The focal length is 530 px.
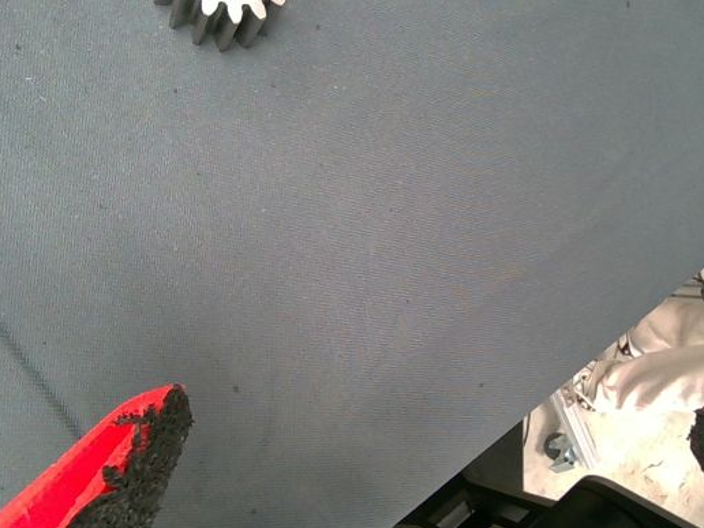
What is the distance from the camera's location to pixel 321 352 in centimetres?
20.2

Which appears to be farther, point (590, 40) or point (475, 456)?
point (590, 40)

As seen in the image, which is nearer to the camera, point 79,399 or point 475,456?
point 79,399

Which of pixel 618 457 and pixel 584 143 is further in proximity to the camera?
pixel 618 457

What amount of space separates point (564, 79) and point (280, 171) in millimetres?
148

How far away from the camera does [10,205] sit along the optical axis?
6.49 inches

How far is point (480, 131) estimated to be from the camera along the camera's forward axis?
9.09 inches

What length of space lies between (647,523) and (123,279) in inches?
19.22

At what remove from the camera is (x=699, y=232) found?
0.290 m

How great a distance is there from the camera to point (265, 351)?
19.4cm

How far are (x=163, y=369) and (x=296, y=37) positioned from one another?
0.127 metres

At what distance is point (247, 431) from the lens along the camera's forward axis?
0.191 meters

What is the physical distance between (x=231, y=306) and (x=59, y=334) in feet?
0.173

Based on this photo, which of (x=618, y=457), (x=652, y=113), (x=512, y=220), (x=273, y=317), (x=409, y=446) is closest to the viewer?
(x=273, y=317)

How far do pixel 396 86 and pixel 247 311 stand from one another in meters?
0.106

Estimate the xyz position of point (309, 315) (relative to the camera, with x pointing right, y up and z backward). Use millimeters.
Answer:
(-16, -20, -201)

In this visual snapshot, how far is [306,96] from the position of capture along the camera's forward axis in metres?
0.200

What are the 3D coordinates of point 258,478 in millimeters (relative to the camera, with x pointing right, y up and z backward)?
(-34, -78, -192)

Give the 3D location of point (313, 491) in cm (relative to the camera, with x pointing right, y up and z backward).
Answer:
(-1.5, -8.7, -20.0)

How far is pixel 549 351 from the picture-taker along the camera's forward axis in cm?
24.7

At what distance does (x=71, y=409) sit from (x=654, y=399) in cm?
150.0

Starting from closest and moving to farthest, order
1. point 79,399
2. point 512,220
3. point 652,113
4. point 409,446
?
point 79,399 → point 409,446 → point 512,220 → point 652,113

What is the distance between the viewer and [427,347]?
0.220m
